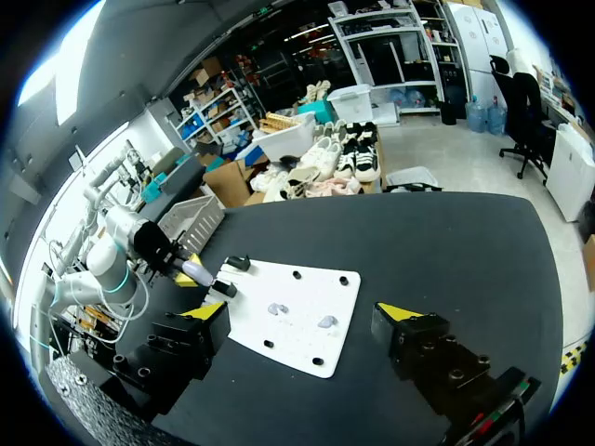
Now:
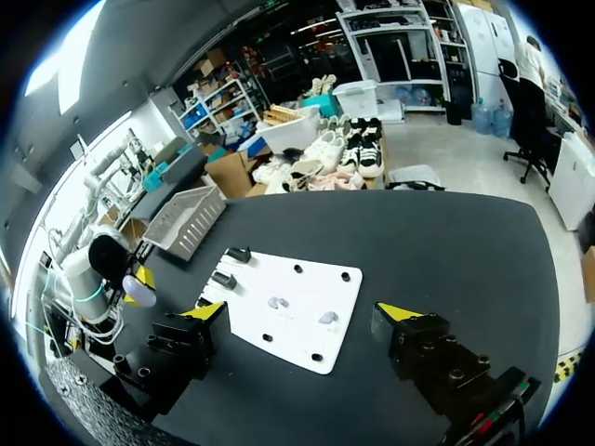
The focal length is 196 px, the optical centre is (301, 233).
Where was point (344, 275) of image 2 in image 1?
[342, 279]
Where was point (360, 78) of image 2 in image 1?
[354, 83]
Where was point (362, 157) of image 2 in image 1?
[358, 162]
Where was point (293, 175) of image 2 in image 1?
[290, 182]
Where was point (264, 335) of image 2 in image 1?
[265, 342]
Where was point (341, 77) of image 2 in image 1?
[335, 83]
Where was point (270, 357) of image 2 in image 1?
[271, 362]
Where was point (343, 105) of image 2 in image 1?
[338, 110]
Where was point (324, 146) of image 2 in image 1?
[321, 152]
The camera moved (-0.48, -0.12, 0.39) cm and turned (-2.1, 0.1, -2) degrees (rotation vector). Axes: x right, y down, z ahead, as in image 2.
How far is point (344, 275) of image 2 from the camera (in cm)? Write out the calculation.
Same point in image 1: (342, 279)
Lens distortion: small
With the camera's turn undone = (342, 279) rotated by (2.1, -0.1, 2) degrees = (340, 273)
Disparity in x = 340 - 344 = -4 px, too small to triangulate
Depth by eye ~ 27.3 cm
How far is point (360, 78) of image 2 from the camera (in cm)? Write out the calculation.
Same point in image 1: (354, 83)
Lens distortion: too large to triangulate
Depth by eye ~ 235.7 cm
